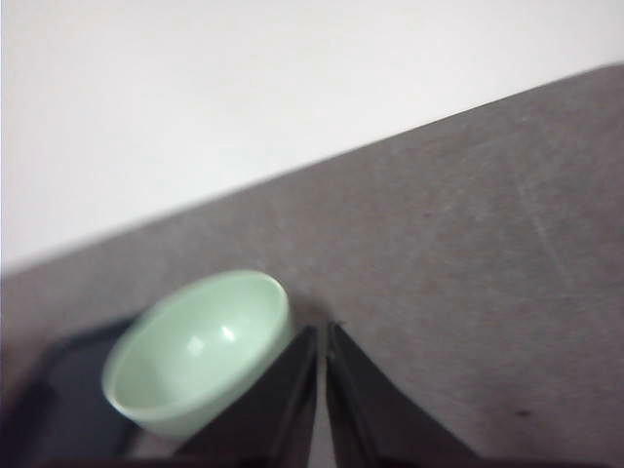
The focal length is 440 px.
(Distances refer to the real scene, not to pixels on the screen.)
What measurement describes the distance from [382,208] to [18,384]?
42.5cm

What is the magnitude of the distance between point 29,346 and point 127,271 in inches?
5.64

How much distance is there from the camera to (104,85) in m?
0.661

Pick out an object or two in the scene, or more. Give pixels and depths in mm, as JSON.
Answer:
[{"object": "bowl", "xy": [194, 350], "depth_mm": 383}, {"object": "tray", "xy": [38, 409], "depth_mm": 396}]

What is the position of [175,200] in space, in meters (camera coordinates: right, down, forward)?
(-0.247, -0.056, 0.755)

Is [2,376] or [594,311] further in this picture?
[2,376]

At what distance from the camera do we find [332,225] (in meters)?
0.515

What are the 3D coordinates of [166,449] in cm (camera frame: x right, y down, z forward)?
(-10.8, 15.3, 31.2)

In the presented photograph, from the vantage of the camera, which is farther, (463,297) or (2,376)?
(2,376)

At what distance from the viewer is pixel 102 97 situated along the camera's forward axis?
0.669 metres

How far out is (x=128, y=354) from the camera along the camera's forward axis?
13.45 inches

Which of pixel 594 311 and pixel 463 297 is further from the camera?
pixel 463 297

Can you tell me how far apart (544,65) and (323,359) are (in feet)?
1.900

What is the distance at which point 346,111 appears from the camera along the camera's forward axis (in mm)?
688

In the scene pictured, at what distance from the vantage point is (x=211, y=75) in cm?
65.6

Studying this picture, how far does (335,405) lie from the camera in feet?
0.325

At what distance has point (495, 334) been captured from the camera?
29.4 centimetres

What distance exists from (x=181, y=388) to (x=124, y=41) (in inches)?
19.98
